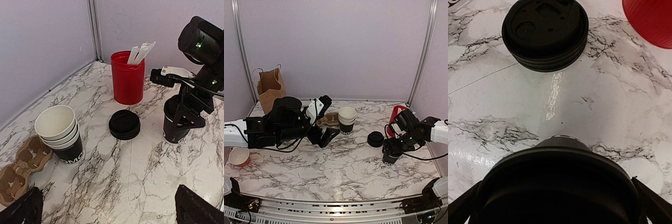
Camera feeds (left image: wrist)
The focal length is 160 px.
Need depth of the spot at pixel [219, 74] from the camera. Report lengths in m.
0.236 m
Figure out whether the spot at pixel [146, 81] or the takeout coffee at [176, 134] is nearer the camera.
The takeout coffee at [176, 134]
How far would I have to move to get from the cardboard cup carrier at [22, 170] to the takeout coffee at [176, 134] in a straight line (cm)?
38.9 cm
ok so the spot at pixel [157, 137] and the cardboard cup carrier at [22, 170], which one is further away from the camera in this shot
The spot at pixel [157, 137]
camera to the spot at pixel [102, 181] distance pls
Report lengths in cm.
34.9 cm
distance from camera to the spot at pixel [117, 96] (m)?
0.532 m
